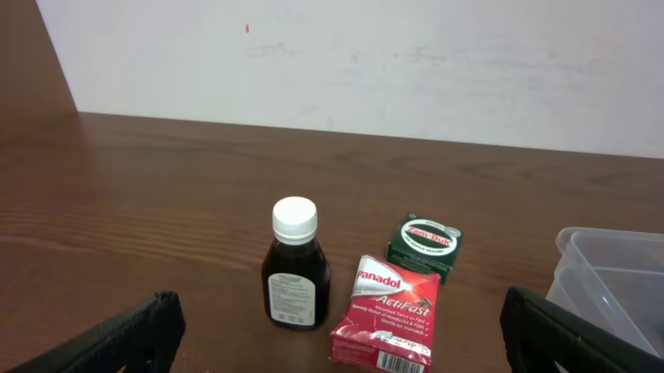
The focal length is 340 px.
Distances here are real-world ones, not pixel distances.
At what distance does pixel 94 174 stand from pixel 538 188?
62.8cm

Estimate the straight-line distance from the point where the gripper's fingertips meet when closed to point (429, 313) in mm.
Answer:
181

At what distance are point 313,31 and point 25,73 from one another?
48.4cm

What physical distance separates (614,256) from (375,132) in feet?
1.369

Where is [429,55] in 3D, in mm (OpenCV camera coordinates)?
(150, -209, 533)

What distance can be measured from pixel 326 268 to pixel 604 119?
57.3 centimetres

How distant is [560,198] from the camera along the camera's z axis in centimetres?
46.3

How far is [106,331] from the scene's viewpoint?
68 millimetres

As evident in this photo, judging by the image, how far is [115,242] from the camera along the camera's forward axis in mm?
349

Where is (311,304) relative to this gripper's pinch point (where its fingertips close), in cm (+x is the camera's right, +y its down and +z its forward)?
(-1.6, 5.5, 15.9)

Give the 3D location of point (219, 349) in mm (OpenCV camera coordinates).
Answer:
(-88, 124, 256)

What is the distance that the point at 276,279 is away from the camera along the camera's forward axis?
24.3 centimetres

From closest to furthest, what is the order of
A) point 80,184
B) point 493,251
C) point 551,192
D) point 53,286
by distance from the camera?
point 53,286, point 493,251, point 80,184, point 551,192

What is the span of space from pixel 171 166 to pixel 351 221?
28.2cm

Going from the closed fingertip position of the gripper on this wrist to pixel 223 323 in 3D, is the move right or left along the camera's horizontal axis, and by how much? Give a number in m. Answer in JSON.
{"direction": "left", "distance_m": 0.090}

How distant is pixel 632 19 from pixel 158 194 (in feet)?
2.303

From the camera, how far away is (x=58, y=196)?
1.362 feet

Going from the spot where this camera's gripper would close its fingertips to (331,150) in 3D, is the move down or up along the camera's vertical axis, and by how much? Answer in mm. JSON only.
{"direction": "up", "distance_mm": 94}

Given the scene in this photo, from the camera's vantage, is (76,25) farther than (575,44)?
Yes

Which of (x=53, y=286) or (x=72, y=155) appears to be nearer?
(x=53, y=286)

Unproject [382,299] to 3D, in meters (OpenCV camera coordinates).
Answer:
(0.037, 0.087, 0.259)

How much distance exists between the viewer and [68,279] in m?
0.306

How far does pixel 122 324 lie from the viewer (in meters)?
0.072

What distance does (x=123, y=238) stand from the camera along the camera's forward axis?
35.5cm

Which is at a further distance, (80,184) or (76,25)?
(76,25)

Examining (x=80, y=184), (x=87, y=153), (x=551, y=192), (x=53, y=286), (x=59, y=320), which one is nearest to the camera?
(x=59, y=320)

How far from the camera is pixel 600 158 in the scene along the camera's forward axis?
1.901 ft
